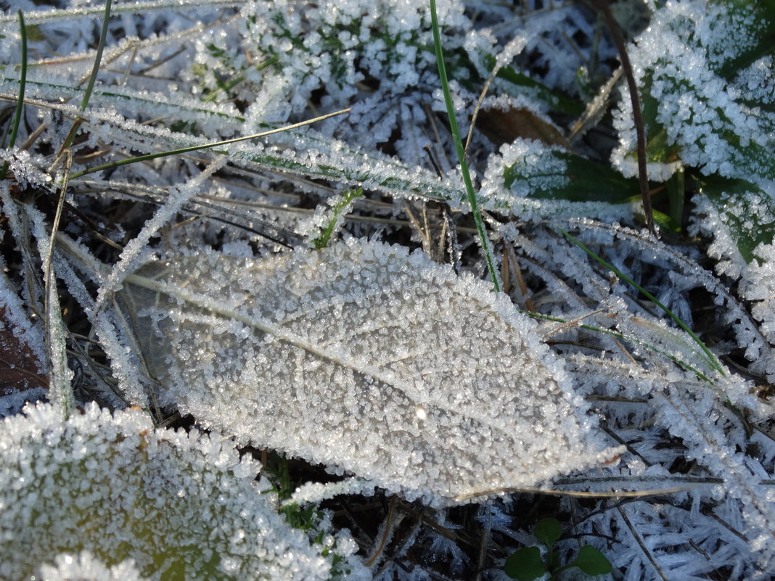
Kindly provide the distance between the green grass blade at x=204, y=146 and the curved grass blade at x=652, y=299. About 2.4 inches
